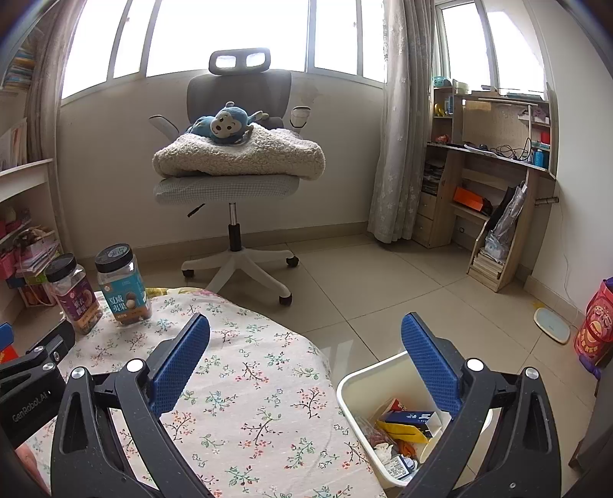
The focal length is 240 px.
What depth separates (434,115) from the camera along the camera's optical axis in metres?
1.436

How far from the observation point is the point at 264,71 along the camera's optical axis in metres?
0.908

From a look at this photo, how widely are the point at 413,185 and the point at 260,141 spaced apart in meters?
1.086

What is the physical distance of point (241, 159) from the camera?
0.611 metres

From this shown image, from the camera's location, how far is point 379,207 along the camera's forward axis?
1381 mm

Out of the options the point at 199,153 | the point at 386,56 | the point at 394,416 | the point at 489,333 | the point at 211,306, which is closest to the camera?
the point at 394,416

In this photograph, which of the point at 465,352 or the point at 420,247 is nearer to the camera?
the point at 465,352

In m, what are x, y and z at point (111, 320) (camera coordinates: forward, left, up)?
(0.392, 0.453, -0.162)

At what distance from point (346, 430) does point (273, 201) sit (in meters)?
1.247

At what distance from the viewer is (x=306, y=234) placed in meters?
1.503

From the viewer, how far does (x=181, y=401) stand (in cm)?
27.1

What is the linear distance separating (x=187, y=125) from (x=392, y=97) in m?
1.134

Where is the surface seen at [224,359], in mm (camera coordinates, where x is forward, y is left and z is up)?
(365, 143, -190)

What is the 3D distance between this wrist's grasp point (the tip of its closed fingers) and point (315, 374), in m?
0.275

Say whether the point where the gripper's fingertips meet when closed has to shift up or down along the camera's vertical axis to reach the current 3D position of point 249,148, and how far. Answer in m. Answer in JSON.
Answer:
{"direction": "up", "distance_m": 0.330}

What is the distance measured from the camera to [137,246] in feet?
3.676

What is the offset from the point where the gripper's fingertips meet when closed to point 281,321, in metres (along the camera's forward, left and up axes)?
(0.707, 0.092, -0.221)

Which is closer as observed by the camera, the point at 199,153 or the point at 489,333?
the point at 199,153

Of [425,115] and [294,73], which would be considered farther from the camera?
[425,115]

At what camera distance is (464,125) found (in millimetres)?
1309

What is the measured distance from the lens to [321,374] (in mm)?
353

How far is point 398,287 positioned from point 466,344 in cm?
44.0

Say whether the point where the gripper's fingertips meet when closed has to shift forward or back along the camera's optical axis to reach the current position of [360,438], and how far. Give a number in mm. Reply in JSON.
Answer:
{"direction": "forward", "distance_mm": 110}

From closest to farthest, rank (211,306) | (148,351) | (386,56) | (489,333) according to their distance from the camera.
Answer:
(148,351), (211,306), (489,333), (386,56)

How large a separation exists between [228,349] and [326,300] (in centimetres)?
61.7

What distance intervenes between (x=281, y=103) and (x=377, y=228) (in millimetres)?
926

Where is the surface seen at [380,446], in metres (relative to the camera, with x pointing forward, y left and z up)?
(0.322, -0.142, -0.377)
